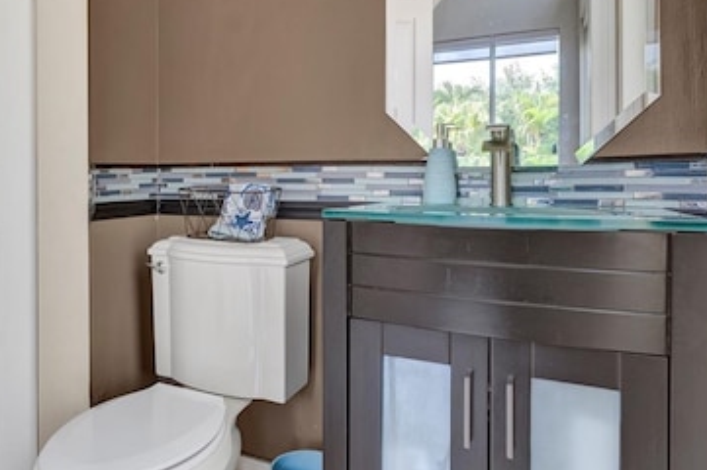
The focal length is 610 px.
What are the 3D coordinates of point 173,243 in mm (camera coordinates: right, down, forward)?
(-526, 26, 1726)

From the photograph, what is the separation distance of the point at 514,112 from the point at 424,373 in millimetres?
750

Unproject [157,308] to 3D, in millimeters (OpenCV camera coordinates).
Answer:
(-582, 217, 1759)

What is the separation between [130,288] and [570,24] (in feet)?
4.88

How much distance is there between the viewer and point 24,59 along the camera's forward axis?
5.37ft

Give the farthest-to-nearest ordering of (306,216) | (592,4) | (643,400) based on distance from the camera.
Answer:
(306,216) > (592,4) > (643,400)

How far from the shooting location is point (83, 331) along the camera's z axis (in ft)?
5.67

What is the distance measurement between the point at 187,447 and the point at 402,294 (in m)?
0.59

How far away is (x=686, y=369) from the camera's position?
111 centimetres

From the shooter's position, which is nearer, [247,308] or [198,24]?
[247,308]

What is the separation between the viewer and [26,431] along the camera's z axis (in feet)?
5.64

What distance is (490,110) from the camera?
165cm

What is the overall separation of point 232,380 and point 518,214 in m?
0.90

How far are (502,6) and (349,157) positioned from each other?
22.3 inches

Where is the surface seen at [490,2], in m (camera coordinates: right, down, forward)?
(0.35, -0.60, 1.63)

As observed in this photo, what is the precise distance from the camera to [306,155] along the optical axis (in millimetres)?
1868

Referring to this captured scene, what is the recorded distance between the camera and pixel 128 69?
192 centimetres

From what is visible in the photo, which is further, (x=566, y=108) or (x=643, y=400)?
(x=566, y=108)

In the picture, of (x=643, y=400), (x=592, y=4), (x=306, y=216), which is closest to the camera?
(x=643, y=400)

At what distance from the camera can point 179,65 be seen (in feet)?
6.51

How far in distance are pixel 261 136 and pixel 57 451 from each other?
107 cm

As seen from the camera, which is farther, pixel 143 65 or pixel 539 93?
pixel 143 65

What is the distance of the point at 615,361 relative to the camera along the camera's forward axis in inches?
44.5
